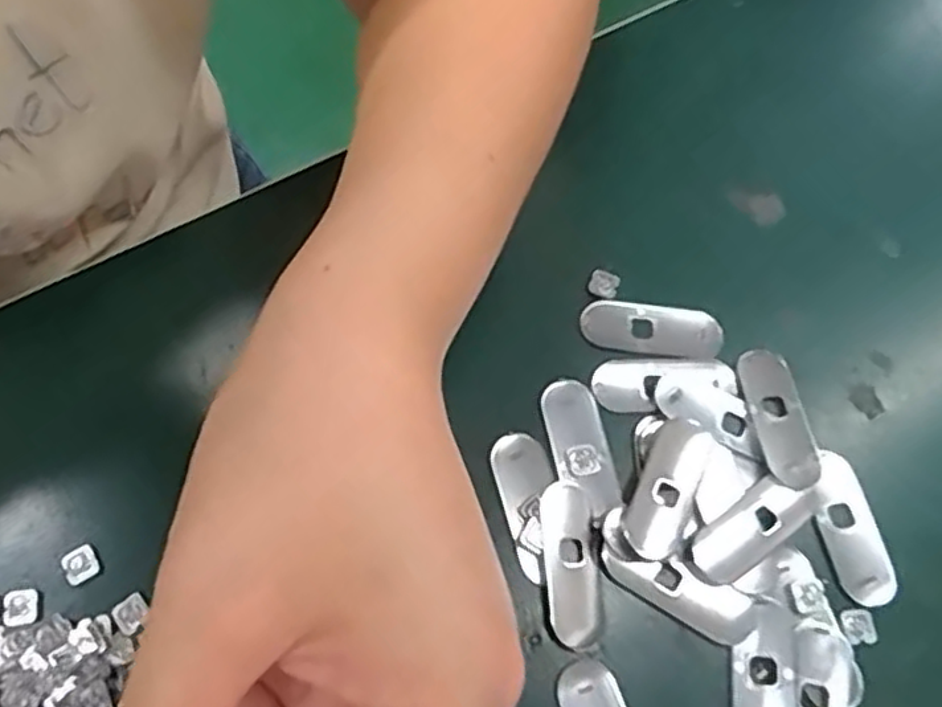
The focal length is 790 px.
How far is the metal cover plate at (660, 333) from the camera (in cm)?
28.7
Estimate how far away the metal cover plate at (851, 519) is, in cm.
26.1
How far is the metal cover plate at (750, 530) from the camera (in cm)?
25.8
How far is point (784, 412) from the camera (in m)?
0.271
